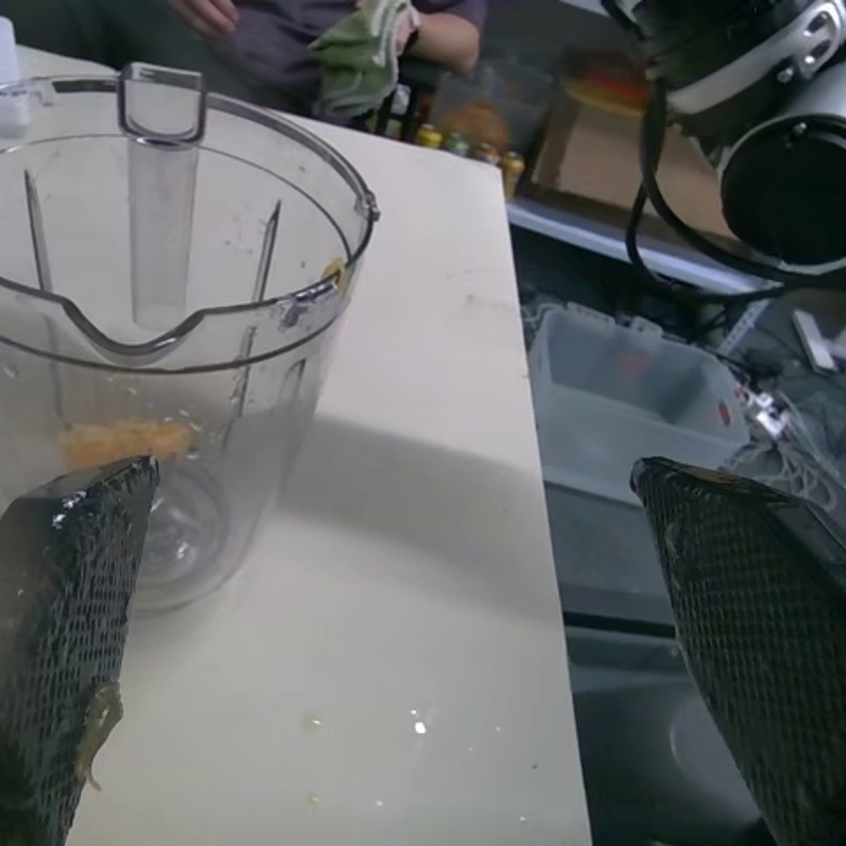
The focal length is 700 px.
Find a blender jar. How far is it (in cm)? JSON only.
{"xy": [140, 245], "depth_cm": 26.1}
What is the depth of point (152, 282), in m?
0.273
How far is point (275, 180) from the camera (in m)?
0.233
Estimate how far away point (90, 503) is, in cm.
7.6
